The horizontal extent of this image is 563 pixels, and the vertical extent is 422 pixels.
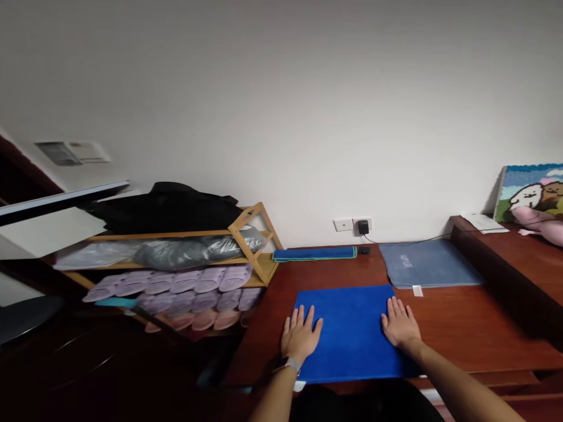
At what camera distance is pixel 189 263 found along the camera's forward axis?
0.793 m

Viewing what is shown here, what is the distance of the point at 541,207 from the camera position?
17.98 inches

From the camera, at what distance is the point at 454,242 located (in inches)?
27.05

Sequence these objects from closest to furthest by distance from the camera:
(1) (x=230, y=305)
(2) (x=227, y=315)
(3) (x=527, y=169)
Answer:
1. (3) (x=527, y=169)
2. (1) (x=230, y=305)
3. (2) (x=227, y=315)

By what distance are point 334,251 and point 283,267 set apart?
9.69 inches

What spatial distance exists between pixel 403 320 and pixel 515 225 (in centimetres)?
66.7

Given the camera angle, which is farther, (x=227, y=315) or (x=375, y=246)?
(x=227, y=315)

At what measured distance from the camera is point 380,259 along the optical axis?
73.6 centimetres

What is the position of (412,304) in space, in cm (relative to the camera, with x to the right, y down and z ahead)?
(41.5, 41.6, 52.1)

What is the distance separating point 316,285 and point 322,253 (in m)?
0.202

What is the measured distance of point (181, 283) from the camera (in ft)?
3.219

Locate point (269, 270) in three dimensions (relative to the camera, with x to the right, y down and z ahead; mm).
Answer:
(-45, 354, 929)

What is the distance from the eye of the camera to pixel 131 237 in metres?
0.913

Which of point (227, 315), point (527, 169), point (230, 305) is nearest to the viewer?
point (527, 169)

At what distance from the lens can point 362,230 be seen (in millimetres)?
772

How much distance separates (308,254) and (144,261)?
55.9cm

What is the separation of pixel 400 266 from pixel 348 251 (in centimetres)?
24.4

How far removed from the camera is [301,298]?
69.1cm

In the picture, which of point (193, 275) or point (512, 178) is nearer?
point (512, 178)

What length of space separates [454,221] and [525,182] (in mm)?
328

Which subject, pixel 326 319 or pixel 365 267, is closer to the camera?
pixel 326 319

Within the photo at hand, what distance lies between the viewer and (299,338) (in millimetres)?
529

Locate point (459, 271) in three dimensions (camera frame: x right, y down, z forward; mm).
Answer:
(658, 317, 541)
